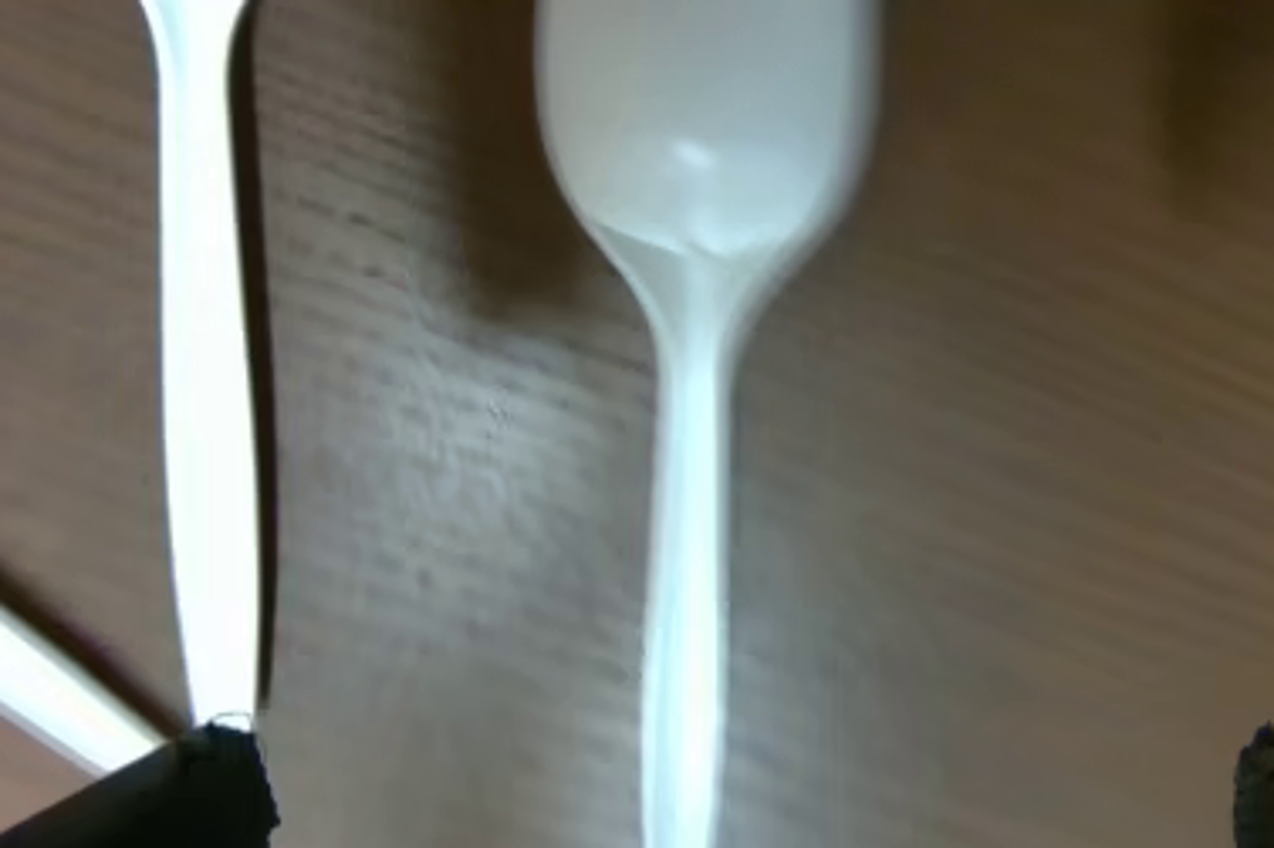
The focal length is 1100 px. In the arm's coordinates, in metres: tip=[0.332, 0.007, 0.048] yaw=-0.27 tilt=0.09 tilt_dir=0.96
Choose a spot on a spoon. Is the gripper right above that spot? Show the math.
Spoon: pixel (704, 11)
Going straight down, the gripper lands at: (720, 489)
Error right in the image ≈ -0.003 m
Error up in the image ≈ 0.063 m
Image right, in the arm's axes = (cos(yaw), sin(yaw)) = (cos(-0.27), sin(-0.27)) = (0.964, -0.267)
Image up, in the arm's axes = (-sin(yaw), cos(yaw)) = (0.267, 0.964)
Move = error right × image right + error up × image up = -0.003 × (0.964, -0.267) + 0.063 × (0.267, 0.964) = (0.014, 0.062) m
Target = tip + move = (0.332, 0.007) + (0.014, 0.062) = (0.346, 0.069) m
Distance to move = √(0.014² + 0.062²) = 0.064 m
Lined up (within 0.02 m)? 0.064 ≥ 0.02, so no
